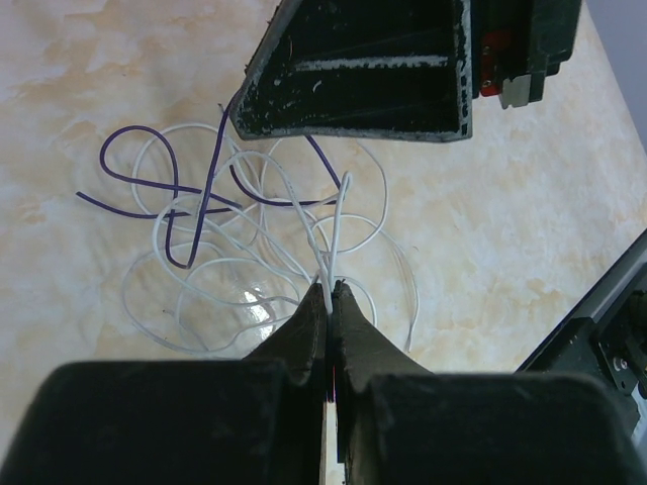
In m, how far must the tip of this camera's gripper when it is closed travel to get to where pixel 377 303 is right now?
0.11

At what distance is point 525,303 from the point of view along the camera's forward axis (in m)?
0.33

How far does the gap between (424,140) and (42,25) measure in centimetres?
18.4

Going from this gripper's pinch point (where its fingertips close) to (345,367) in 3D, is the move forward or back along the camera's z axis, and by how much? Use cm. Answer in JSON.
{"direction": "back", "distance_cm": 7.4}

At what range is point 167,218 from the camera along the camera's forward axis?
0.19 meters

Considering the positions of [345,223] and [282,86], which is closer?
[282,86]

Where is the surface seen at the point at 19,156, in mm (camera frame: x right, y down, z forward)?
(-130, -37, 165)

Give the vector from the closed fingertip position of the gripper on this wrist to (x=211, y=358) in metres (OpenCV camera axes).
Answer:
(-0.057, 0.036, 0.041)

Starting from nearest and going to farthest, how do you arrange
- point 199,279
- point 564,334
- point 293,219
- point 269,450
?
point 269,450 < point 199,279 < point 293,219 < point 564,334

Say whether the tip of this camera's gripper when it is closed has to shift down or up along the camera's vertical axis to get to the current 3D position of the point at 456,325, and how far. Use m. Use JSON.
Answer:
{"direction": "down", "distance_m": 0.041}

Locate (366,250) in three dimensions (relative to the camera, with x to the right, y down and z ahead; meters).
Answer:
(0.024, 0.004, 0.254)

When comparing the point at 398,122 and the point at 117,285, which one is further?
the point at 117,285

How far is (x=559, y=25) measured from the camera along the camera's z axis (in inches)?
3.59

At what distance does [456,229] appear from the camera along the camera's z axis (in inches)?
12.02

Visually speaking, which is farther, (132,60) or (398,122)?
(132,60)

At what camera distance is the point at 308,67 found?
0.12 meters

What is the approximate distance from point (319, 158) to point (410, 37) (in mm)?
147

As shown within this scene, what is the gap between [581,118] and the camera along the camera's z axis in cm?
47.0

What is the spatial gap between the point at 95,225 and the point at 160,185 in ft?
0.11

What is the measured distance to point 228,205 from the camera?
0.689 ft

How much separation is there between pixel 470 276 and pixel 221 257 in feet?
0.64

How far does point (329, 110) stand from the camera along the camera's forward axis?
12.8 cm

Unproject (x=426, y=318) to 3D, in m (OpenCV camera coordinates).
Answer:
(0.067, 0.052, 0.270)

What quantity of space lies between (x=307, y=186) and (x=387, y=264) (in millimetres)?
74

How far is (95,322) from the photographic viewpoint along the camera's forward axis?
0.549 feet

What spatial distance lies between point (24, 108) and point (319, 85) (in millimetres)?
137

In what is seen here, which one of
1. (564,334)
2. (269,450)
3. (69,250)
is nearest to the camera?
(269,450)
